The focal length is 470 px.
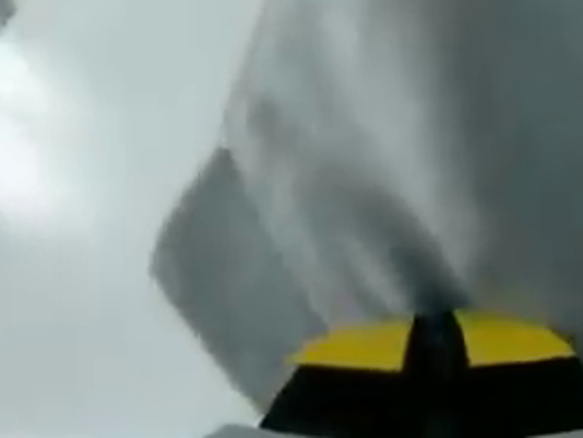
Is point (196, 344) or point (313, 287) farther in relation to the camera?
point (196, 344)

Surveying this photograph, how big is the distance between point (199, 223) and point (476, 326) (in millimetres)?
143

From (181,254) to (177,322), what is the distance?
3.2 centimetres

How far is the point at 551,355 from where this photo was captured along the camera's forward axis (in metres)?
0.083

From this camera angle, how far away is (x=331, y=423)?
76 mm

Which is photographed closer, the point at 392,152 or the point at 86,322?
the point at 392,152

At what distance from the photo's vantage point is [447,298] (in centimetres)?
12.4

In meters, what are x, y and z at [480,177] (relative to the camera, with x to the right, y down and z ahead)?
(0.051, -0.011, 0.120)

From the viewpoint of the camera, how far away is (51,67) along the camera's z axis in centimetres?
46.8

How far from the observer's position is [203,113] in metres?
0.239

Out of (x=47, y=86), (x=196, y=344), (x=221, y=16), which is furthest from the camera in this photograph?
(x=47, y=86)

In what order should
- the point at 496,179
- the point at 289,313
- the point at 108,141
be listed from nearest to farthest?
1. the point at 496,179
2. the point at 289,313
3. the point at 108,141

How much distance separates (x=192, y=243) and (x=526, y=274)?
147mm

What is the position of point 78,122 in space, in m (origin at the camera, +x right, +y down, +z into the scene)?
(-0.181, -0.067, 0.356)

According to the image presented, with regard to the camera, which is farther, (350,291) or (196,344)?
(196,344)

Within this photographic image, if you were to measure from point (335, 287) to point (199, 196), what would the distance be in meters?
0.101

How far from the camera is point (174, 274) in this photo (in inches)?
8.63

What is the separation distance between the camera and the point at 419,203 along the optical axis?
126mm

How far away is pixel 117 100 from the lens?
315 millimetres

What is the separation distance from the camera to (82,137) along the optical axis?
339 millimetres

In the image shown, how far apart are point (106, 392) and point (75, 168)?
0.551ft

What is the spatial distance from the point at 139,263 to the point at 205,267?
0.060 m

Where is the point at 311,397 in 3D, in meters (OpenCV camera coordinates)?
(0.002, 0.034, 0.085)
